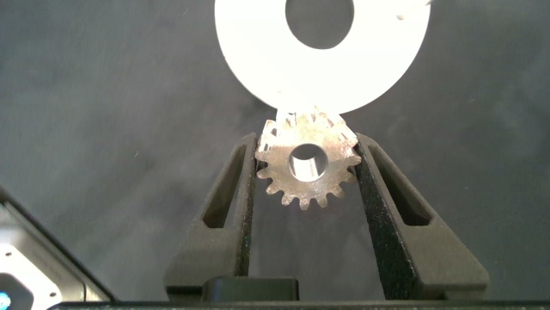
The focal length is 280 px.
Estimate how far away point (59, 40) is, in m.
0.208
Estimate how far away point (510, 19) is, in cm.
18.4
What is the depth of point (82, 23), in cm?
20.5
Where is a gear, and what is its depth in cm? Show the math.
Position in the image: (308, 141)
Edge pixels: (263, 168), (354, 151)
Size in pixels = √((354 - 263)² + (168 - 151)²) = 93 px
Real size ≈ 3.6 cm
Depth = focal length · real size / size in pixels = 280 · 3.6 / 93 = 10.8 cm
